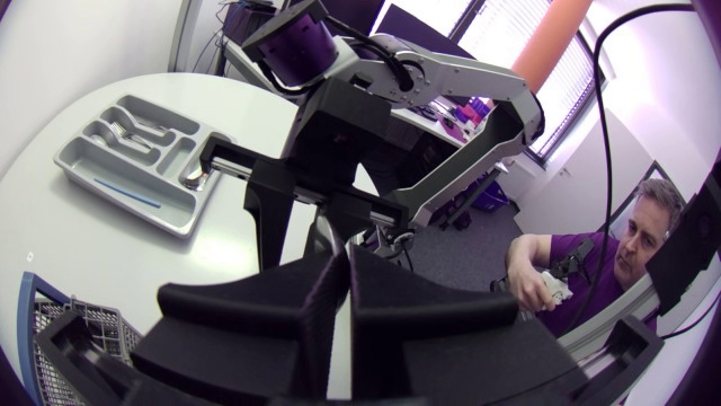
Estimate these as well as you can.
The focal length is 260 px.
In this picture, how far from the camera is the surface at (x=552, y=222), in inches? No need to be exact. 97
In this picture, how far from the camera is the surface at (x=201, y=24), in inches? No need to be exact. 38
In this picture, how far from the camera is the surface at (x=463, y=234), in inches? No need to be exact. 84
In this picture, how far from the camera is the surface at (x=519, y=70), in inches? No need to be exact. 66
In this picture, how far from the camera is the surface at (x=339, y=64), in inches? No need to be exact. 7
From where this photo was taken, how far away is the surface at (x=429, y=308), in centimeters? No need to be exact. 4
